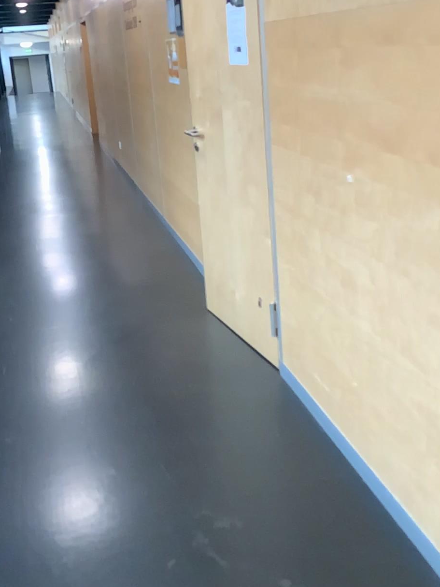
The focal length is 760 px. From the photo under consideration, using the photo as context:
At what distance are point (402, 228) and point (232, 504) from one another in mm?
1106

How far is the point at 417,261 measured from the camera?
206cm

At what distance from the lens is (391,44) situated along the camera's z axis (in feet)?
6.54

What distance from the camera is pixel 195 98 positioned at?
3860 mm

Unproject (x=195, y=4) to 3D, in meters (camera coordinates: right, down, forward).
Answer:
(-0.12, -1.41, 3.61)

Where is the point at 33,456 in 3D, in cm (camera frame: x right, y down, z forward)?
(-71, 62, 298)

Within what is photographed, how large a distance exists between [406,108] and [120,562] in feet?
5.09

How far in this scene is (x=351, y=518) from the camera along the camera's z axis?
251 centimetres

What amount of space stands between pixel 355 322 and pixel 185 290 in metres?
2.30

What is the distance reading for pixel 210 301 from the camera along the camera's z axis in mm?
4345

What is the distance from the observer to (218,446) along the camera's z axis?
2.98 m

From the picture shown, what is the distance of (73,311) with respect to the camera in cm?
449

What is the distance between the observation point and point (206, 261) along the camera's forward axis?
14.0ft

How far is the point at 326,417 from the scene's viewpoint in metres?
3.04

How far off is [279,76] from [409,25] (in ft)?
3.64

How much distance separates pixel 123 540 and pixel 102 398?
1.02 m

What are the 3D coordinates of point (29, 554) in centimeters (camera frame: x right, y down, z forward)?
(-59, 80, 242)
